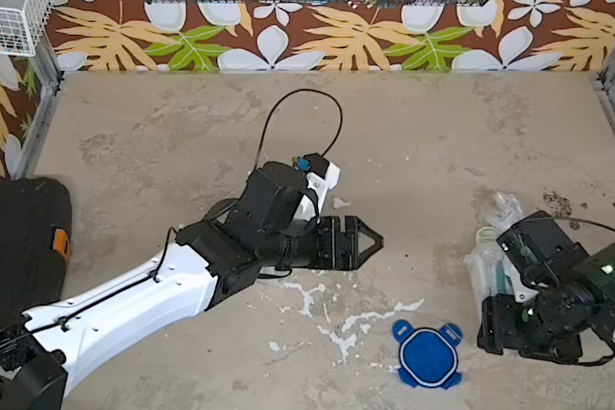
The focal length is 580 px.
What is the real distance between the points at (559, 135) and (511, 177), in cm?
16.2
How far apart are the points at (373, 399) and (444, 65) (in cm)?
70.8
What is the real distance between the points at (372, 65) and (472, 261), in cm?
53.9
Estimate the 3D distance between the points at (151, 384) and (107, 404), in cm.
6.5
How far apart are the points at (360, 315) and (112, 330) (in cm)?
50.3
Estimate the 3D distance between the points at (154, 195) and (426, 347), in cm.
52.8
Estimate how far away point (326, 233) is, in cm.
71.9
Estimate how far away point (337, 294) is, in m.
0.93
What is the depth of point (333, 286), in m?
0.94
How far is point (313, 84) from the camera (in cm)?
122.3
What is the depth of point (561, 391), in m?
0.84
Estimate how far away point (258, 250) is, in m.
0.64
